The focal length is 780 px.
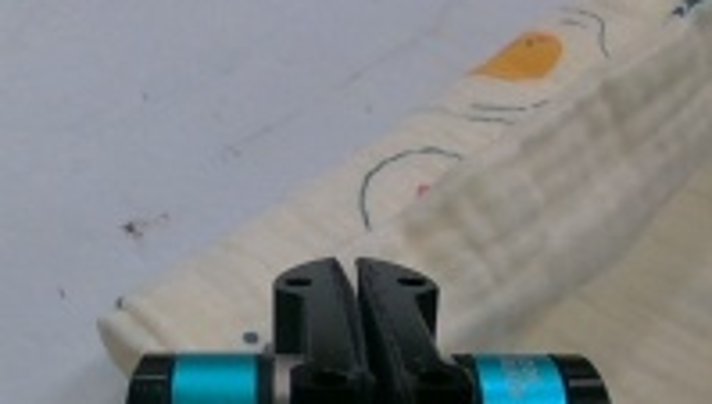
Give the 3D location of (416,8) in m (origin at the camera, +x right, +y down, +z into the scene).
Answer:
(0.021, -0.070, 0.299)

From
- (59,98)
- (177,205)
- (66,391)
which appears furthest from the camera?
(59,98)

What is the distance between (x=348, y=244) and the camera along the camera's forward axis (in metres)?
0.19

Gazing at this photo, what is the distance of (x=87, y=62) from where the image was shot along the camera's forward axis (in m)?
0.26

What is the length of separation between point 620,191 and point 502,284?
45mm

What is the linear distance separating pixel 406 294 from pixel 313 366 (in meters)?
0.02

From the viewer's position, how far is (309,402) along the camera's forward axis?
8.0cm

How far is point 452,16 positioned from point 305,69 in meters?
0.06

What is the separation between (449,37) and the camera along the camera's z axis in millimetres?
287

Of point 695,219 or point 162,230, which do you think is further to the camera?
point 695,219

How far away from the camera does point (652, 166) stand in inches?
8.48

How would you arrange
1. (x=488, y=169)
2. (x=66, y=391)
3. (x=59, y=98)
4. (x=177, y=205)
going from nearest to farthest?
(x=66, y=391)
(x=488, y=169)
(x=177, y=205)
(x=59, y=98)

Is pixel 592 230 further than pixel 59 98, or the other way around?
pixel 59 98

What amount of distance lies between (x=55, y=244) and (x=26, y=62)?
8.7cm

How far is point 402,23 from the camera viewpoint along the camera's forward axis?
0.958ft

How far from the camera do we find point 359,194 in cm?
21.9

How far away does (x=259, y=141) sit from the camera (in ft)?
0.78

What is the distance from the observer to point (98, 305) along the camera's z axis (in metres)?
0.19

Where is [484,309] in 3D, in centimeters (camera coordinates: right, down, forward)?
(3.0, 2.5, 18.5)

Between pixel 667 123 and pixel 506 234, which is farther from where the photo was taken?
pixel 667 123

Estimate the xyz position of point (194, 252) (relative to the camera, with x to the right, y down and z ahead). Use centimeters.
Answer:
(-4.3, 1.3, 20.2)

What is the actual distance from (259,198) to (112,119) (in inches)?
2.27

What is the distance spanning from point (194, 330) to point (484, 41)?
0.16 metres
